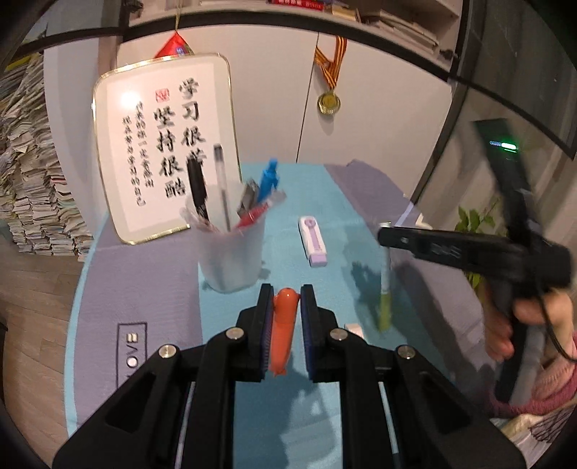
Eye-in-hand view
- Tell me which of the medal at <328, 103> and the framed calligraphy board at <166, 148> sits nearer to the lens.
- The framed calligraphy board sits closer.
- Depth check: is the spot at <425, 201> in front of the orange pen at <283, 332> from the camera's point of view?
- no
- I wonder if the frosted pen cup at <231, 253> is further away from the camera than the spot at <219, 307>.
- no
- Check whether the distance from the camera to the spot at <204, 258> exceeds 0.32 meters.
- no
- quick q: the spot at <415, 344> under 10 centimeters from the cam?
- no
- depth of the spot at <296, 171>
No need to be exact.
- That's 0.43 meters.
